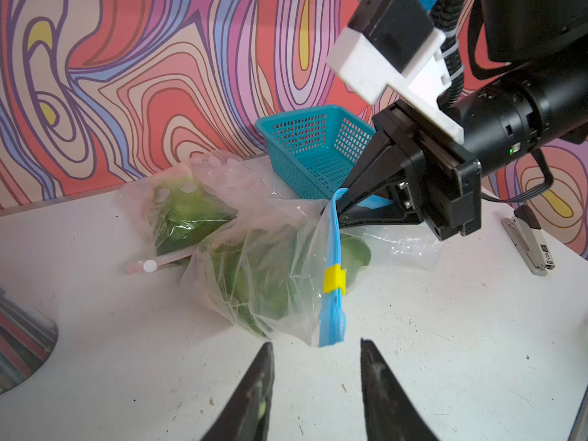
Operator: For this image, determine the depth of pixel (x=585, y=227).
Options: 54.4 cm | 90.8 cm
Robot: 54.4 cm
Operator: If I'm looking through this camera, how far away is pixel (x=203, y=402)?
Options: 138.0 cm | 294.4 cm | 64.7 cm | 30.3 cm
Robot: 30.3 cm
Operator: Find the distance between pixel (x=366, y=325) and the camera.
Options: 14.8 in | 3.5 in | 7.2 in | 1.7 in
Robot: 14.8 in
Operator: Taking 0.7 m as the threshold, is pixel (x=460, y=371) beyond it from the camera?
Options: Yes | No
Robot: No
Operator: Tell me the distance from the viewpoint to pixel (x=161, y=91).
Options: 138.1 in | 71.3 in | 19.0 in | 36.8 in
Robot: 19.0 in
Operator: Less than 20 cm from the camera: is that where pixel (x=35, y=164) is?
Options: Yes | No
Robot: No
